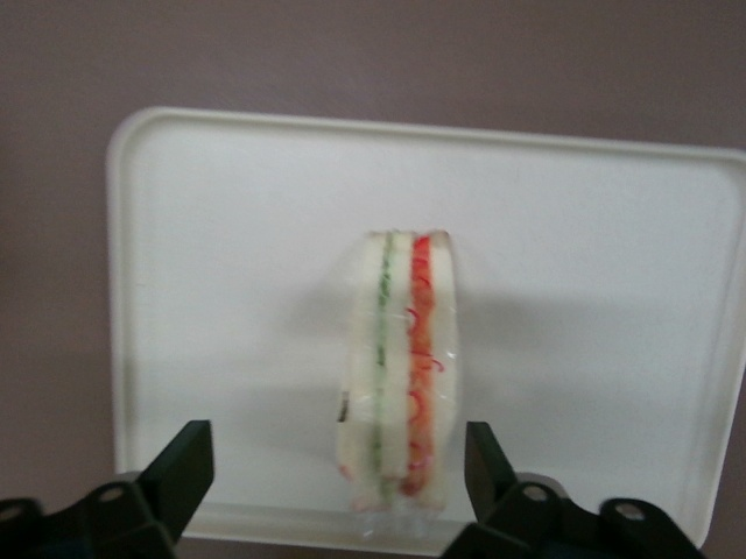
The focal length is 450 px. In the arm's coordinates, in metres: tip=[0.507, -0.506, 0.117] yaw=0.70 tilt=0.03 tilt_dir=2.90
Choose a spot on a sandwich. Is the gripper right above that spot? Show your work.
Sandwich: at (402, 373)
Where the gripper would land: (352, 375)
Gap right in the image ≈ 0.024 m
Gap up in the image ≈ 0.002 m
Image right, in the arm's axes = (cos(yaw), sin(yaw)) = (cos(0.70), sin(0.70)) = (0.765, 0.644)
Image up, in the arm's axes = (-sin(yaw), cos(yaw)) = (-0.644, 0.765)
Move = gap right × image right + gap up × image up = 0.024 × (0.765, 0.644) + 0.002 × (-0.644, 0.765) = (0.017, 0.017) m
Target = tip + move = (0.507, -0.506) + (0.017, 0.017) = (0.524, -0.489) m
Distance to move = √(0.017² + 0.017²) = 0.024 m
Lined up (within 0.02 m)? 0.024 ≥ 0.02, so no
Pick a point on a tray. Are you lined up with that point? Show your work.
Tray: at (234, 233)
Where the gripper would land: (352, 375)
Gap right in the image ≈ -0.073 m
Gap up in the image ≈ 0.068 m
Image right, in the arm's axes = (cos(yaw), sin(yaw)) = (cos(0.70), sin(0.70)) = (0.765, 0.644)
Image up, in the arm's axes = (-sin(yaw), cos(yaw)) = (-0.644, 0.765)
Move = gap right × image right + gap up × image up = -0.073 × (0.765, 0.644) + 0.068 × (-0.644, 0.765) = (-0.100, 0.005) m
Target = tip + move = (0.507, -0.506) + (-0.100, 0.005) = (0.407, -0.501) m
Distance to move = √((-0.100)² + 0.005²) = 0.100 m
Lined up (within 0.02 m)? 0.100 ≥ 0.02, so no
